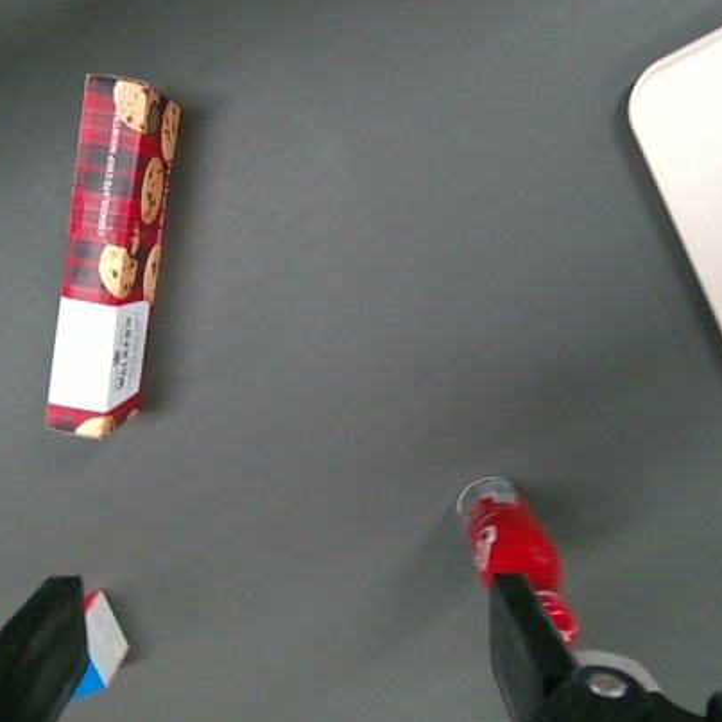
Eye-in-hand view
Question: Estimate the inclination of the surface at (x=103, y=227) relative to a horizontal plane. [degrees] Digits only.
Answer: 2

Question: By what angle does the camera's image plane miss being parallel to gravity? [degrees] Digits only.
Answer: 81

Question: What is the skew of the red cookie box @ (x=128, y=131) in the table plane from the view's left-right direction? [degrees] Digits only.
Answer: 80

